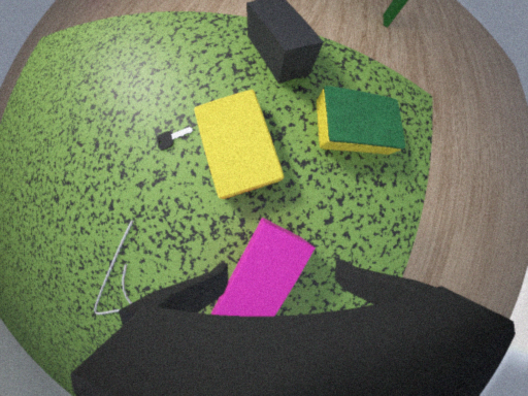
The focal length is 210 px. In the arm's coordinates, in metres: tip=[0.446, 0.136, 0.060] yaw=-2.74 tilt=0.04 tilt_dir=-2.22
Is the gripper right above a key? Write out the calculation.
Key: pixel (169, 138)
Going straight down, the gripper lands at: (275, 252)
Gap right in the picture ~ -0.129 m
Gap up in the picture ~ 0.129 m
Picture right, in the arm's axes = (cos(yaw), sin(yaw)) = (cos(-2.74), sin(-2.74)) = (-0.920, -0.391)
Picture up, in the arm's axes = (-sin(yaw), cos(yaw)) = (0.391, -0.920)
Move = gap right * picture right + gap up * picture up = -0.129 * (-0.920, -0.391) + 0.129 * (0.391, -0.920) = (0.169, -0.068) m
New position = tip + move = (0.446, 0.136) + (0.169, -0.068) = (0.615, 0.068) m
Distance to move = sqrt(0.169**2 + (-0.068)**2) = 0.182 m
Lined up (within 0.02 m)? 0.182 >= 0.02, so no
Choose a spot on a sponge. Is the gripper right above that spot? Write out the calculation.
Sponge: pixel (237, 144)
Going straight down, the gripper lands at: (275, 252)
Gap right in the picture ~ -0.036 m
Gap up in the picture ~ 0.109 m
Picture right, in the arm's axes = (cos(yaw), sin(yaw)) = (cos(-2.74), sin(-2.74)) = (-0.920, -0.391)
Picture up, in the arm's axes = (-sin(yaw), cos(yaw)) = (0.391, -0.920)
Move = gap right * picture right + gap up * picture up = -0.036 * (-0.920, -0.391) + 0.109 * (0.391, -0.920) = (0.076, -0.086) m
New position = tip + move = (0.446, 0.136) + (0.076, -0.086) = (0.522, 0.050) m
Distance to move = sqrt(0.076**2 + (-0.086)**2) = 0.115 m
Lined up (within 0.02 m)? 0.115 >= 0.02, so no
